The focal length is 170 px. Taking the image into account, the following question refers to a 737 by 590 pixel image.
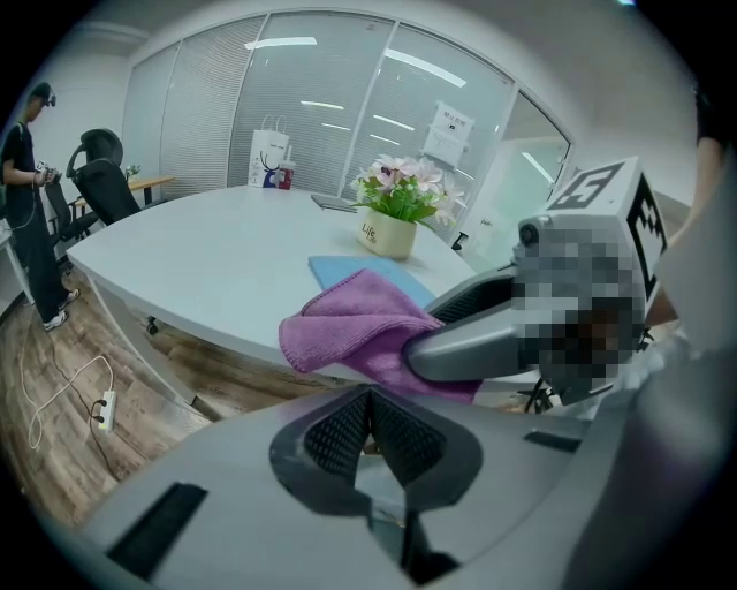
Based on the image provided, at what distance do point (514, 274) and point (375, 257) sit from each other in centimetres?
22.5

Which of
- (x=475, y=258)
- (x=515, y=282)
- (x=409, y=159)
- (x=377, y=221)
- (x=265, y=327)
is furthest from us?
(x=475, y=258)

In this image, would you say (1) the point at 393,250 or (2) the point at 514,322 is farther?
(1) the point at 393,250

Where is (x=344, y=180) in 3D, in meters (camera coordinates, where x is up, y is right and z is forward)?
(0.956, -0.188, 1.260)

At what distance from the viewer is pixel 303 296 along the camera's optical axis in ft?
0.593

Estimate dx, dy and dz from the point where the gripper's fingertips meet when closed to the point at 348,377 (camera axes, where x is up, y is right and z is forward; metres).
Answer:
(-0.013, -0.024, 0.025)

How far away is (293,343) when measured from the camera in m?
0.110

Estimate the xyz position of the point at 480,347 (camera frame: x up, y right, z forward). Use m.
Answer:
(-0.025, 0.055, 0.074)

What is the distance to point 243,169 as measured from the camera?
1180 millimetres

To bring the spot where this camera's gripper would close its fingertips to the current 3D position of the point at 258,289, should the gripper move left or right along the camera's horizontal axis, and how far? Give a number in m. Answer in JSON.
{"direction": "left", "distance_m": 0.125}

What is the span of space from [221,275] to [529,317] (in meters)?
0.268

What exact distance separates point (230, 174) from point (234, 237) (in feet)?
5.885

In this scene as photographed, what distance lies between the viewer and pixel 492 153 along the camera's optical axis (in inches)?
41.37

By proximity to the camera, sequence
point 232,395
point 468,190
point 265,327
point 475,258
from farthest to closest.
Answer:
point 475,258
point 468,190
point 232,395
point 265,327

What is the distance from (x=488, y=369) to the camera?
0.248 feet

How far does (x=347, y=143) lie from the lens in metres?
1.087

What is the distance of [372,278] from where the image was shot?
0.123m

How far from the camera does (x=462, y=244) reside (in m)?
2.430

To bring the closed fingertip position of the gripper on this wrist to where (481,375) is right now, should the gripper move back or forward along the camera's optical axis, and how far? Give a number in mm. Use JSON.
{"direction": "back", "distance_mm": 32}

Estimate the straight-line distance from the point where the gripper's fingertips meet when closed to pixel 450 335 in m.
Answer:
0.054

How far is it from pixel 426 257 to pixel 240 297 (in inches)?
16.23

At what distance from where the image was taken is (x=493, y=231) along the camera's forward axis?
186.8 centimetres

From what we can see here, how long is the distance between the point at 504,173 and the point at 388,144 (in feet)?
4.712

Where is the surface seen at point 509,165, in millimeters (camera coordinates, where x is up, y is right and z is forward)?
(1465, 1573, 1325)

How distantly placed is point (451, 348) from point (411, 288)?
172mm

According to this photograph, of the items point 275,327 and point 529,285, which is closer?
point 529,285

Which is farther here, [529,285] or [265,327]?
[265,327]
